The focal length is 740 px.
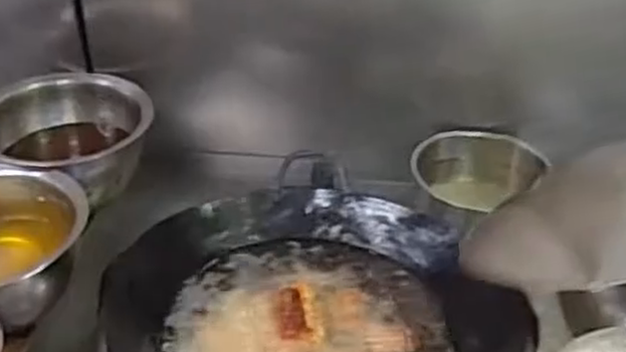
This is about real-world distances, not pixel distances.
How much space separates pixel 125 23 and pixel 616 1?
0.825 m

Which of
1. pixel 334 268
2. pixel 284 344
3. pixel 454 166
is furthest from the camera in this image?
pixel 454 166

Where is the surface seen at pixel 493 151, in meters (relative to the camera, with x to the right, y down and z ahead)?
(0.274, -0.039, 1.231)

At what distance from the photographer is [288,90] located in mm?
1403

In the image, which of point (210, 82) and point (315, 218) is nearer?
point (315, 218)

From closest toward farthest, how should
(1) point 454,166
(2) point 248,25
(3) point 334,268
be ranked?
1. (3) point 334,268
2. (1) point 454,166
3. (2) point 248,25

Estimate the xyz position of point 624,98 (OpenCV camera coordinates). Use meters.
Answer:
(0.518, -0.132, 1.368)

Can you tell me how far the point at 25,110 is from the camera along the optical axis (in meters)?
1.182

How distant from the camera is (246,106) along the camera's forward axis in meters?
1.401

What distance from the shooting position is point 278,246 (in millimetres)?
994

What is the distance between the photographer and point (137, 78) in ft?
4.250

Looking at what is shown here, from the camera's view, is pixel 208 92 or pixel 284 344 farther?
pixel 208 92

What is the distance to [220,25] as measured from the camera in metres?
1.351

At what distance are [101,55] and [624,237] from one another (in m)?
0.917

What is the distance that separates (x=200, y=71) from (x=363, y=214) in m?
0.515

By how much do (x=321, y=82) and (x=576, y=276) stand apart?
0.865 meters

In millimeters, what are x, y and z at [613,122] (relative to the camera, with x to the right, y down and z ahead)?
(508, -93, 1390)

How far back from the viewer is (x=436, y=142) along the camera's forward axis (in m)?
1.228

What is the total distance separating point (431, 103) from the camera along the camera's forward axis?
1384 millimetres

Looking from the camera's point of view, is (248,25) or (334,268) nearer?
(334,268)

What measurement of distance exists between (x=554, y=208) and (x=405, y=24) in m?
0.745

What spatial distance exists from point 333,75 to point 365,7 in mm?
133

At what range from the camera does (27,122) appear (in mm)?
1185
